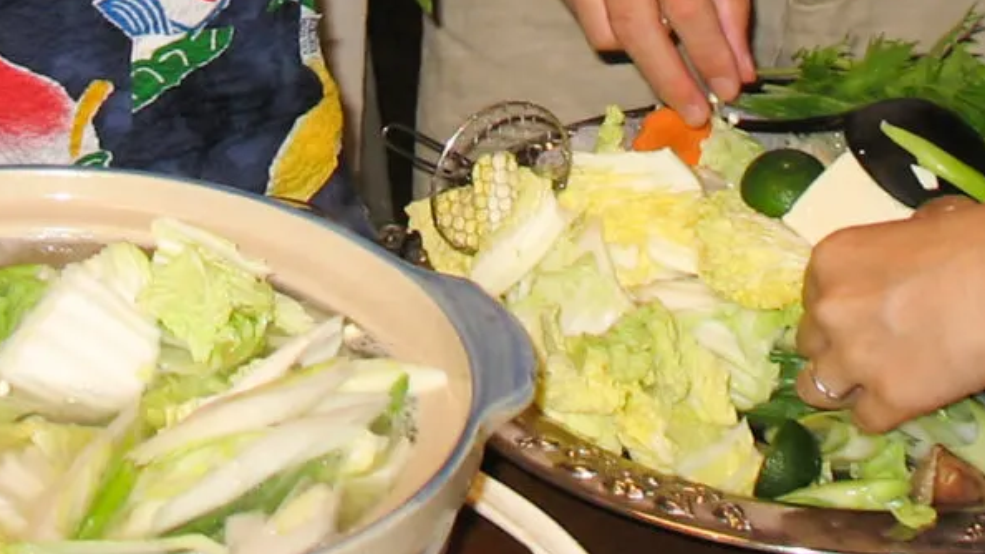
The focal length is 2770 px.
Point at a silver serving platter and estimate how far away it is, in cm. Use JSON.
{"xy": [760, 516], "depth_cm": 111.2}
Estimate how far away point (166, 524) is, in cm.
93.0
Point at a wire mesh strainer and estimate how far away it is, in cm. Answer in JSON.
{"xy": [485, 165], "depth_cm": 135.4}
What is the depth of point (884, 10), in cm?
168.6
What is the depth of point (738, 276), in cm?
129.8
